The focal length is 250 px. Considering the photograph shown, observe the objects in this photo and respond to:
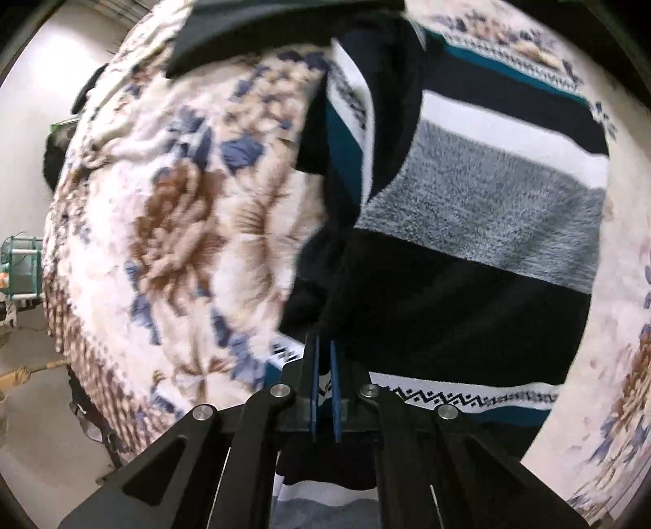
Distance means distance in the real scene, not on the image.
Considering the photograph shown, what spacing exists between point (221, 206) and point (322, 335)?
16.5 cm

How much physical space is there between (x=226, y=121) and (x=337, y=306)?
233 mm

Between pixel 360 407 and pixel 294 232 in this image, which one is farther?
pixel 294 232

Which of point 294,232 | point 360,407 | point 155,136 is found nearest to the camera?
point 360,407

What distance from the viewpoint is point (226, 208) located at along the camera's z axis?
0.685 ft

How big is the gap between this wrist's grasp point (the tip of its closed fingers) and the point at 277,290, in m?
0.079

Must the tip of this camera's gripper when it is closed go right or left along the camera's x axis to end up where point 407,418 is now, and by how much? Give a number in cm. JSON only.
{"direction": "right", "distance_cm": 2.3}

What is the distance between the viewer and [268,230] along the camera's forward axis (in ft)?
0.648

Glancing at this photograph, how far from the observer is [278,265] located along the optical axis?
0.196 metres

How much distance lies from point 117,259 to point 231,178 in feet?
0.733

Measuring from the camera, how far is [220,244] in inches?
8.31

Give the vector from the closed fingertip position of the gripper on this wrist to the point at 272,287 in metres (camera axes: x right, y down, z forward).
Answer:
(-0.041, -0.027, 0.068)

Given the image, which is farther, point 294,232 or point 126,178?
point 126,178

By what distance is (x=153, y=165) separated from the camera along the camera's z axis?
0.806 ft

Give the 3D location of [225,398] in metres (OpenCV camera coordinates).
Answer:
(-0.098, 0.125, 0.217)

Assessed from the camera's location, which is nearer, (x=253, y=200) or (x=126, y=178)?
(x=253, y=200)

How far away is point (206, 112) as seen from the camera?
0.735ft

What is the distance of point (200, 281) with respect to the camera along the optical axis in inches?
8.64

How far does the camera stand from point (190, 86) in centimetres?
23.5

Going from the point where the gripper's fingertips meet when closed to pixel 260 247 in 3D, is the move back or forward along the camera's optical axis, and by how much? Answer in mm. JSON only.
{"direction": "forward", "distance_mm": 70}

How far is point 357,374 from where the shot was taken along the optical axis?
0.086m

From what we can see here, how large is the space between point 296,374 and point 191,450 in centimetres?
4.8

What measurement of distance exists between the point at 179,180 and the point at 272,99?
0.435ft

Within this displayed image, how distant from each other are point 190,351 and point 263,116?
24.7 centimetres

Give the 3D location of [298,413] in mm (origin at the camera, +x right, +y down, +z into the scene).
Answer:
(-7, 42, 68)

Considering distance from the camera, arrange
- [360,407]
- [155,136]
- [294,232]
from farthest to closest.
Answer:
[155,136] → [294,232] → [360,407]

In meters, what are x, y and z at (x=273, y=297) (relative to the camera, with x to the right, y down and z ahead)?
(-0.039, 0.018, 0.196)
